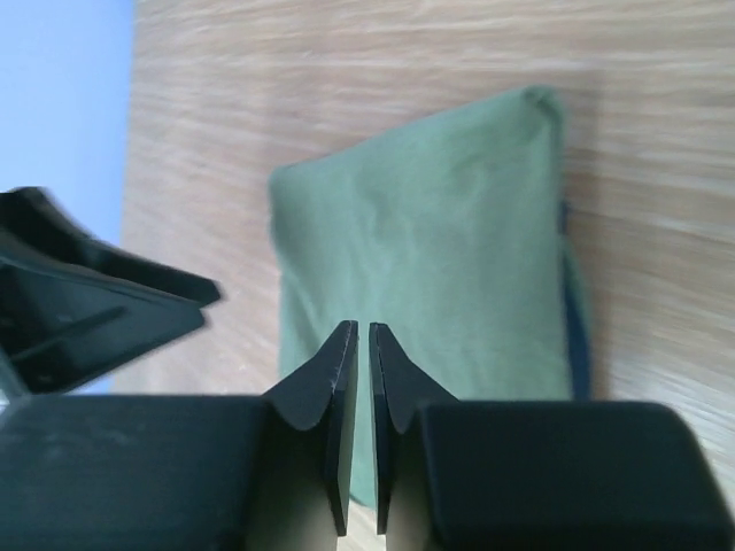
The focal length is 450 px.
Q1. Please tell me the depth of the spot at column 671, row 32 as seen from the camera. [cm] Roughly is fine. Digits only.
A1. 18

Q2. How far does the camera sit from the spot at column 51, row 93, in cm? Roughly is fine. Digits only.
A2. 59

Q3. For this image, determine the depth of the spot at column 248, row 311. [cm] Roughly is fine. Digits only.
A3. 42

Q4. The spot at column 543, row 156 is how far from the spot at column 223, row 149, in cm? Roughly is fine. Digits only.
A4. 34

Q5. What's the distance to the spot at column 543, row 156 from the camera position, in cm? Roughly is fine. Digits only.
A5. 19

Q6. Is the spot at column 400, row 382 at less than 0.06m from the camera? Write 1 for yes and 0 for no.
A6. 0

